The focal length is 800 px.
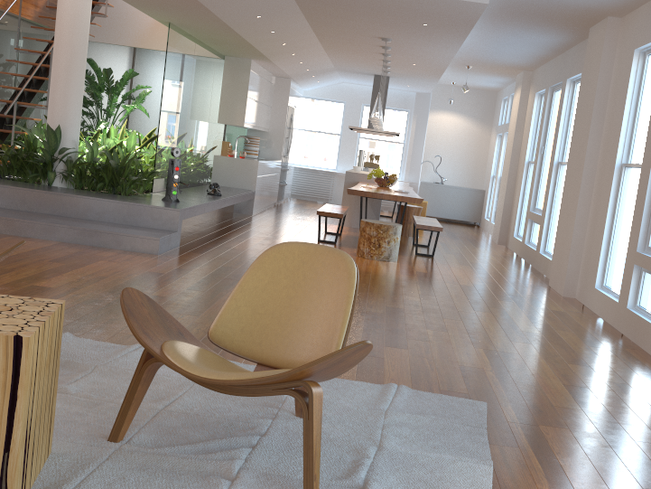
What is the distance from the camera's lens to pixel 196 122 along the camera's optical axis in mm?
10699

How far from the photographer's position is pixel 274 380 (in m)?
2.49

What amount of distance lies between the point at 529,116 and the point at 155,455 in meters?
10.1

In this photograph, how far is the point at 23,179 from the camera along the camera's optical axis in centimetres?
891

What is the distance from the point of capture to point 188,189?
10.4 meters

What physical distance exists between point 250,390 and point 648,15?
547 cm

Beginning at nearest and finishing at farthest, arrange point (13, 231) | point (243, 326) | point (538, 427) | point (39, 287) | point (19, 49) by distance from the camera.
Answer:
point (243, 326), point (538, 427), point (39, 287), point (13, 231), point (19, 49)

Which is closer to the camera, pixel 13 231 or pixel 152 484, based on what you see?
pixel 152 484

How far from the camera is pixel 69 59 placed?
27.2 ft

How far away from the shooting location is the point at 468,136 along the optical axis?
16128 millimetres

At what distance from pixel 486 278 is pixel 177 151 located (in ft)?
11.4

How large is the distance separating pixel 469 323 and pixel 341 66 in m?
8.50

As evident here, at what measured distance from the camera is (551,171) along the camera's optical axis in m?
9.70

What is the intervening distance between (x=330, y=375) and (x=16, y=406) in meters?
1.01

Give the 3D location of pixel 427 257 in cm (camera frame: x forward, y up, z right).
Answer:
(958, -15, 123)

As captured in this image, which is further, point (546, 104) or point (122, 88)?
point (122, 88)

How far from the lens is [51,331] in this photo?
2.48 metres

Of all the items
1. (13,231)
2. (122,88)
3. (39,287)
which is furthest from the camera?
(122,88)

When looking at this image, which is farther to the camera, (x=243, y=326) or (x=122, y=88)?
(x=122, y=88)

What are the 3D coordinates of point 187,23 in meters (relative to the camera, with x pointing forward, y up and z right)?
(8.87, 2.42, -1.51)

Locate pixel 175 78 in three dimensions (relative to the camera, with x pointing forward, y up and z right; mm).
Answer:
(9437, 1936, -1741)

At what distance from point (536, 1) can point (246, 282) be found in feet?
17.1

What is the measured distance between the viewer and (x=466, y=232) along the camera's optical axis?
13.9 meters
